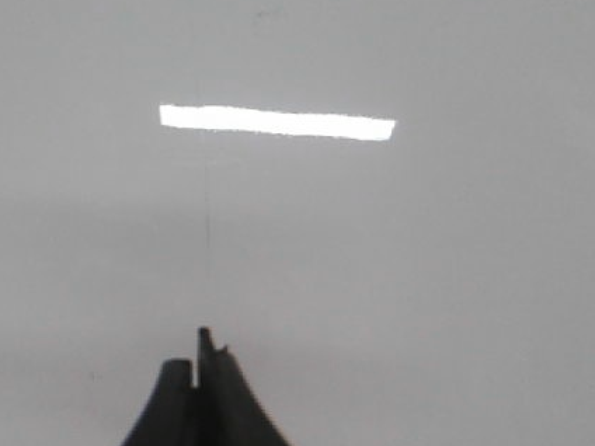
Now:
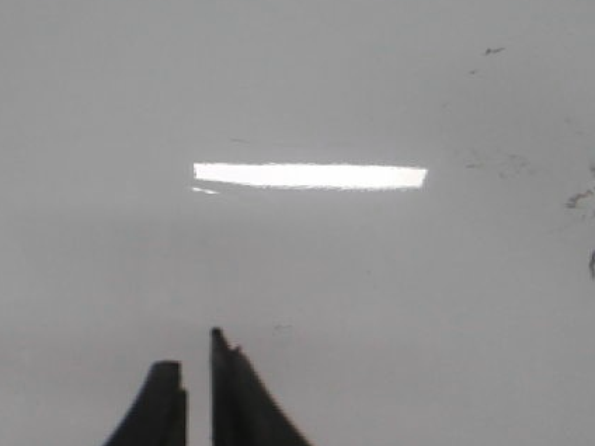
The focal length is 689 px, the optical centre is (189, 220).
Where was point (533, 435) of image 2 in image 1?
[556, 148]
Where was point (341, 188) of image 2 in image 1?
out of view
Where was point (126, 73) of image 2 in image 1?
out of view
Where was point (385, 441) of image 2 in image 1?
[380, 154]
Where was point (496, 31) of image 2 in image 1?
out of view
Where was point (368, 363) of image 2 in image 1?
[366, 60]
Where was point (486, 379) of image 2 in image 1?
[504, 80]
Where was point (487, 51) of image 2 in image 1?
out of view
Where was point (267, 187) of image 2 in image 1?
out of view
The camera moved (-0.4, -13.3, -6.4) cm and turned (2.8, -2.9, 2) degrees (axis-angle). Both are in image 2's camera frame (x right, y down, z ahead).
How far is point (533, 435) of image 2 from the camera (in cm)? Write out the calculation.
Same point in image 1: (556, 148)
Lens distortion: small
Without the rotation = (556, 148) rotated by (-2.8, 2.9, -2) degrees = (598, 167)
Shift in y = 167 − 435 = -268 px
Pixels from centre = 167 − 220 = -53 px
Depth = (focal length × move down − pixels from centre × move ahead) / shift = (689 × (-13.3) − (-53) × (-6.4)) / (-268) = (-9163.7 − 339.2) / (-268) = -9502.9 / (-268) = 35.5 cm
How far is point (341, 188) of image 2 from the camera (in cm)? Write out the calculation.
Same point in image 1: out of view, so can't triangulate
Depth ≈ 36.3 cm
